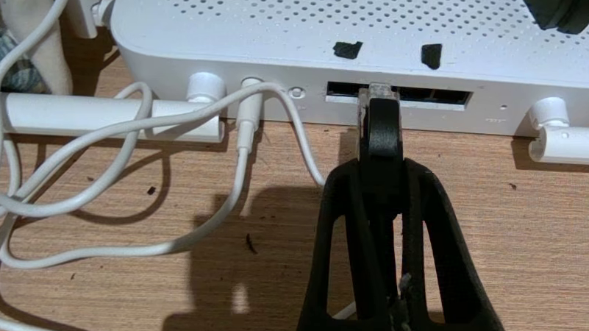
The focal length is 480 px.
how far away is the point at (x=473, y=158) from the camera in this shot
roughly 19.1 centimeters

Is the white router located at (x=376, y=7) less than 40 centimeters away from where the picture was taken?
yes

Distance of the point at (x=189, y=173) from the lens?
roughly 18.7 centimeters

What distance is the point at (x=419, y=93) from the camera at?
roughly 18.3 centimeters

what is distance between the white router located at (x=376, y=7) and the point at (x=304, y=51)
roughly 3.5 centimeters

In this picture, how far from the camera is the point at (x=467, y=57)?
roughly 17.2 centimeters

